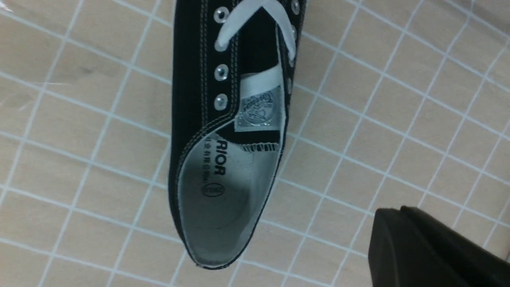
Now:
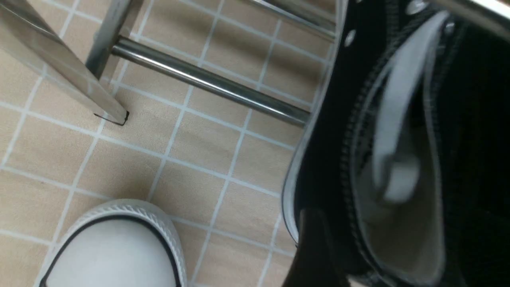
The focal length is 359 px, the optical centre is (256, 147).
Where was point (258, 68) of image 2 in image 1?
out of view
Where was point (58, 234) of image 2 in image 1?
out of view
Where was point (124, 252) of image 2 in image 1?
out of view
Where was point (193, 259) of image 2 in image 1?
out of view
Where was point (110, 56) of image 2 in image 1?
out of view
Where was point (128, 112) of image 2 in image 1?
out of view
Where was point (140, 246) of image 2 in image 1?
out of view
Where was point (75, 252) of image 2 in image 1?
out of view
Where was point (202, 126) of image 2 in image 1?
out of view
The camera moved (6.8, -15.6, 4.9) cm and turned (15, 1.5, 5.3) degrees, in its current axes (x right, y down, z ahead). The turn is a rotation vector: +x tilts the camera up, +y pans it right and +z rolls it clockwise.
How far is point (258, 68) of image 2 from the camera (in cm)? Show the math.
Match in image 1: out of view, so can't triangulate
Estimated depth ≈ 29.1 cm
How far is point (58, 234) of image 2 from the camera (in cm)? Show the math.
Match in image 1: out of view, so can't triangulate
Estimated depth ≈ 24.4 cm
